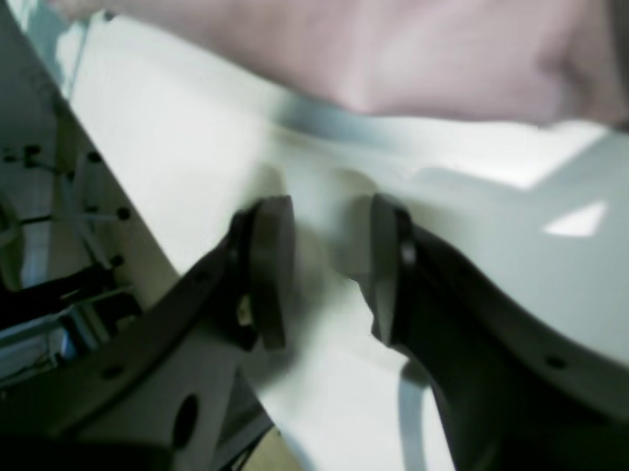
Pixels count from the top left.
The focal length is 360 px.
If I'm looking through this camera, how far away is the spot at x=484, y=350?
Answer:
6 centimeters.
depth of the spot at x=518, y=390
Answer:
5 centimeters.
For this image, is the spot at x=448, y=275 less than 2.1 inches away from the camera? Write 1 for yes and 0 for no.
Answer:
0
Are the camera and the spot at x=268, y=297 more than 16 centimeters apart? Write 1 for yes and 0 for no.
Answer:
0
